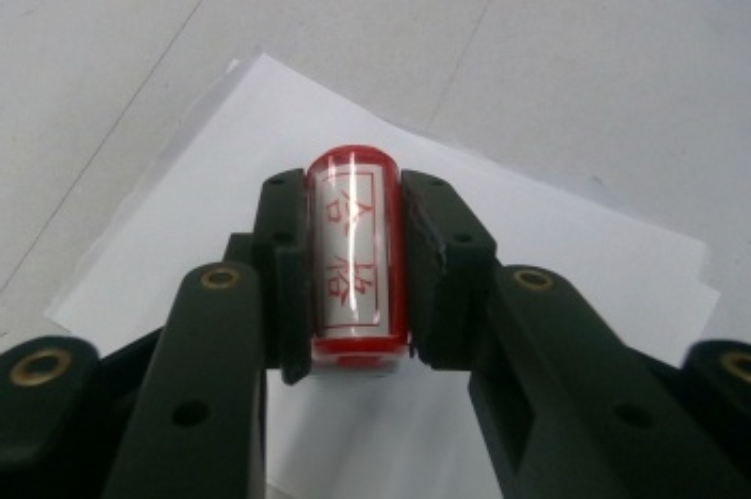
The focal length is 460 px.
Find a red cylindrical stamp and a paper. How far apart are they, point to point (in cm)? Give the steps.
Red cylindrical stamp: pixel (353, 175), depth ≈ 10.7 cm
Paper: pixel (374, 442), depth ≈ 12.1 cm
Gap across the image ≈ 6.7 cm
Depth gap = 12.1 − 10.7 = 1.4 cm
Distance = √(gap across the image² + depth gap²) = √(6.7² + 1.4²) = 6.8 cm
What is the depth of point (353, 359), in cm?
10.2
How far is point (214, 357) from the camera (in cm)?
6.2
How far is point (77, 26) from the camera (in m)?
0.161
